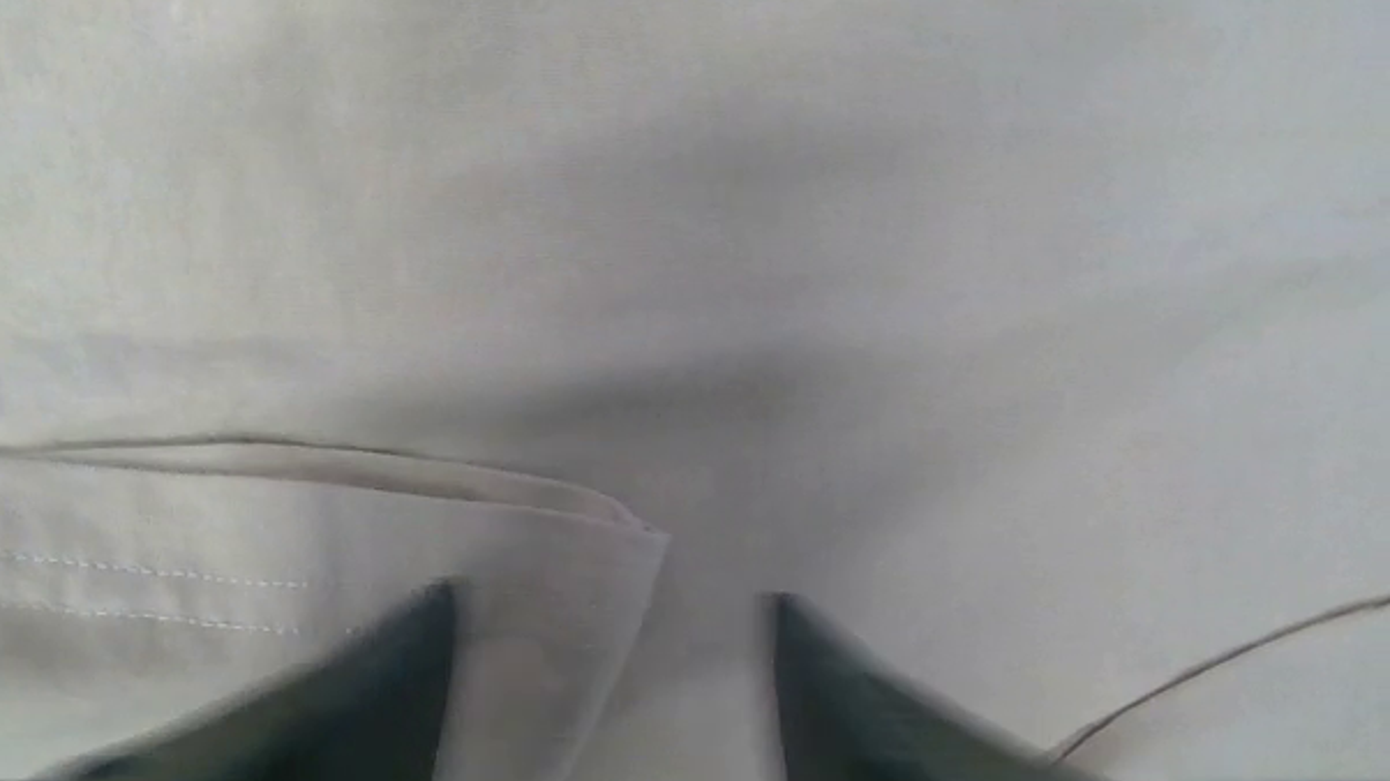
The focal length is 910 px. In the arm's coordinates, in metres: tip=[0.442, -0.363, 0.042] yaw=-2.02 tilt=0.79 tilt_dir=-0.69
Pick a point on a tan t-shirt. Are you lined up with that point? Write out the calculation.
Tan t-shirt: pixel (488, 548)
Going straight down, the gripper lands at: (588, 582)
Offset right in the picture ≈ -0.019 m
Offset up in the picture ≈ 0.007 m
Picture right, in the arm's axes = (cos(yaw), sin(yaw)) = (cos(-2.02), sin(-2.02)) = (-0.434, -0.901)
Picture up, in the arm's axes = (-sin(yaw), cos(yaw)) = (0.901, -0.434)
Move = offset right × picture right + offset up × picture up = -0.019 × (-0.434, -0.901) + 0.007 × (0.901, -0.434) = (0.015, 0.014) m
New position = tip + move = (0.442, -0.363) + (0.015, 0.014) = (0.457, -0.349) m
Distance to move = √(0.015² + 0.014²) = 0.021 m
Lined up (within 0.02 m)? 0.021 ≥ 0.02, so no
